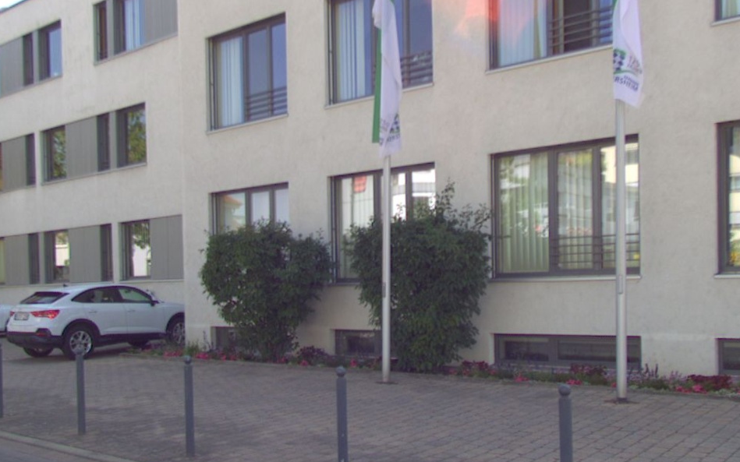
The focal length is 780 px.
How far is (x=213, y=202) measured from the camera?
54.7 feet

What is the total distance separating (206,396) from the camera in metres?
10.5

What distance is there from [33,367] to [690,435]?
40.8ft

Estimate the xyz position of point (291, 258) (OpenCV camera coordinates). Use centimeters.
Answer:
(-140, 47, 1380)

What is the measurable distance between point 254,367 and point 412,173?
431cm

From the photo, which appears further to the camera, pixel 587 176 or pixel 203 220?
pixel 203 220

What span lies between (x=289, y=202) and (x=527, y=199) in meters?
4.75

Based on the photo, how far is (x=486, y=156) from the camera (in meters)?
12.6

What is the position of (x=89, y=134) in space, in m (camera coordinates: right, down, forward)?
(-8.66, -2.88, 23.87)

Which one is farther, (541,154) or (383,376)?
(541,154)

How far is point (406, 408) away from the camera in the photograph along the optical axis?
901 centimetres

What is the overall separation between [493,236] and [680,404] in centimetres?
383

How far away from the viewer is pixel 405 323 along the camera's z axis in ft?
37.7

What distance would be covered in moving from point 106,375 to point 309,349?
12.2 ft

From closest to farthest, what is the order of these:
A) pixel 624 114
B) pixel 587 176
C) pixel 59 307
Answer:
pixel 624 114 → pixel 587 176 → pixel 59 307

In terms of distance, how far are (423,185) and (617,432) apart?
7122mm

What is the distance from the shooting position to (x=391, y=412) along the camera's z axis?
346 inches

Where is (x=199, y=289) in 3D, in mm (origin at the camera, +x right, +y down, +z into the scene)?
(-3700, 1241, 16670)

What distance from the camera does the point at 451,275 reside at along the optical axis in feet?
36.8

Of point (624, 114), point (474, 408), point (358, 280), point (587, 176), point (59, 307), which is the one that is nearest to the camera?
point (474, 408)

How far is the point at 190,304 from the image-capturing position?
1684cm

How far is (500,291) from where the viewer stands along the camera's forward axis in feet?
40.4

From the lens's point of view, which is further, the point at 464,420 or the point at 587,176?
the point at 587,176
